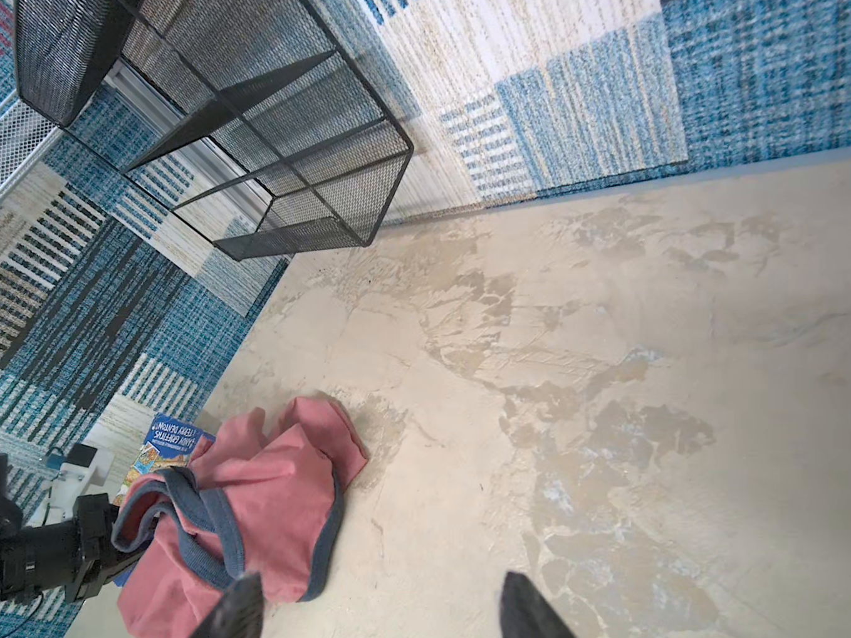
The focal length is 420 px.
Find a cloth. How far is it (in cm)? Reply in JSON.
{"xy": [230, 514], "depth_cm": 32.9}
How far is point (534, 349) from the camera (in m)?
0.330
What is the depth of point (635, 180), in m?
0.375
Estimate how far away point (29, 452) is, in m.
0.608
